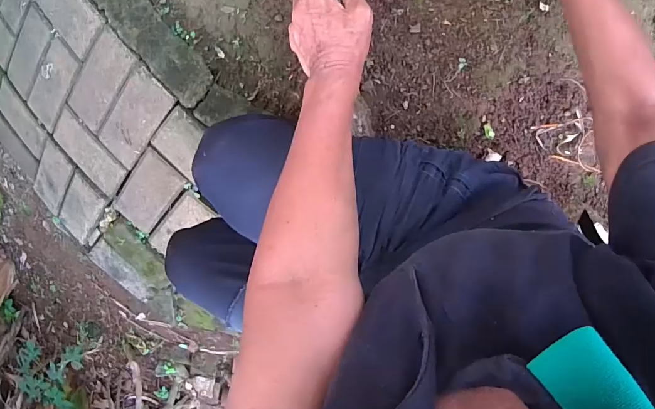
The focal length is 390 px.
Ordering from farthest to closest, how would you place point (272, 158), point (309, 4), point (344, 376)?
point (272, 158) → point (309, 4) → point (344, 376)

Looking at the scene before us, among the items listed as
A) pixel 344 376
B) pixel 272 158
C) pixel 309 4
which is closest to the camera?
pixel 344 376

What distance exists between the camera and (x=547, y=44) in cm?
43.8

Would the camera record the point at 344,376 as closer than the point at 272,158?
Yes

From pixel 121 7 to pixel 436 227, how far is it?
0.644 meters

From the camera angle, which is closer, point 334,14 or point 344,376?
point 344,376

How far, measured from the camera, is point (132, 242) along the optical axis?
838mm

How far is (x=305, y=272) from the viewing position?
10.30 inches

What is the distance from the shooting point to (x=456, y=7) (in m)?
0.428

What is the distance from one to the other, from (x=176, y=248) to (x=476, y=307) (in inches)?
17.97

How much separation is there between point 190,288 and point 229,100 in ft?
1.090

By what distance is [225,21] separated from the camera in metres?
0.637

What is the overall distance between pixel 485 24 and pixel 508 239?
339mm

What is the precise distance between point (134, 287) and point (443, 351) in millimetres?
945

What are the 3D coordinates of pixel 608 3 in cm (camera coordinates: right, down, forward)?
(22.4, -16.1, 21.9)

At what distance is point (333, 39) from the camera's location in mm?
350

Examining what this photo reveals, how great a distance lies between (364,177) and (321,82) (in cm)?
10.8

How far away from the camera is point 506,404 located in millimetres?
170

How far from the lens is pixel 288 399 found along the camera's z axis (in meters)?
0.203

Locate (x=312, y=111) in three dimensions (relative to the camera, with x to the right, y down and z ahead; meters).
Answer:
(-0.015, -0.082, 0.336)

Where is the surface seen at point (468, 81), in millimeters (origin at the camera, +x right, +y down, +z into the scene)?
(193, -170, 489)

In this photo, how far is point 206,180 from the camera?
1.439 ft
